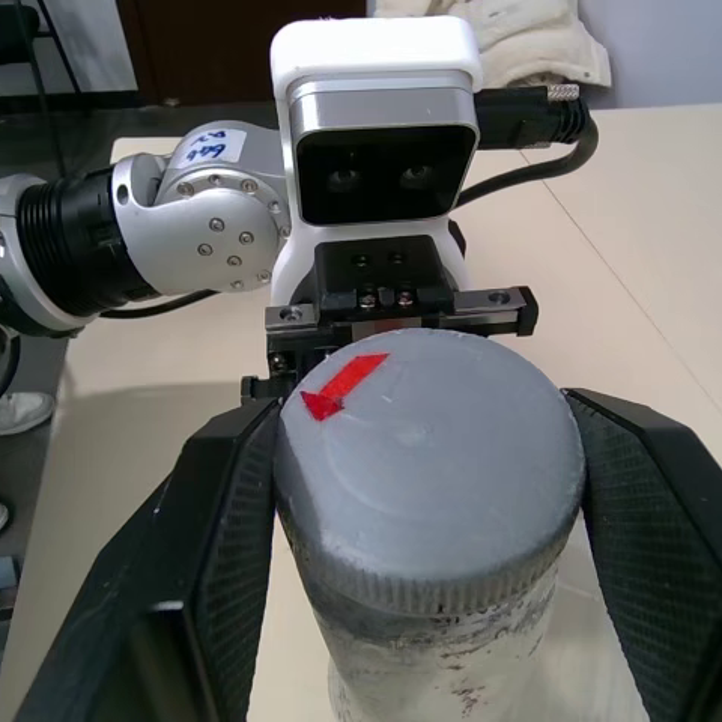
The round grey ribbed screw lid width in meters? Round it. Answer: 0.05 metres
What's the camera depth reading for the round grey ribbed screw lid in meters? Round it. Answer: 0.09 metres
